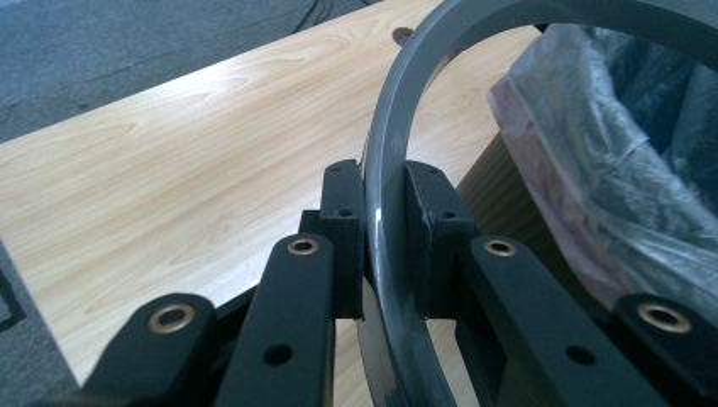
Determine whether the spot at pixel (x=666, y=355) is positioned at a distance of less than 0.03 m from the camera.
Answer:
no
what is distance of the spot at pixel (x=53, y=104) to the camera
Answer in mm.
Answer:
Measured from the camera, the spot at pixel (x=53, y=104) is 1070 mm away.
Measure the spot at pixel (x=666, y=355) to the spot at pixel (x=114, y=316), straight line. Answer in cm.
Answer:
A straight line from the spot at pixel (x=666, y=355) to the spot at pixel (x=114, y=316) would be 38.2 cm long.
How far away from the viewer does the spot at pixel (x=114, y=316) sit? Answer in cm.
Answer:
The distance between the lens and the spot at pixel (x=114, y=316) is 32.2 cm.
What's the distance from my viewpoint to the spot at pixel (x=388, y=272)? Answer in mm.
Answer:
Seen from the camera, the spot at pixel (x=388, y=272) lies at a depth of 88 mm.
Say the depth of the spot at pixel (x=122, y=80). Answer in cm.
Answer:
The spot at pixel (x=122, y=80) lies at roughly 115.7 cm from the camera.
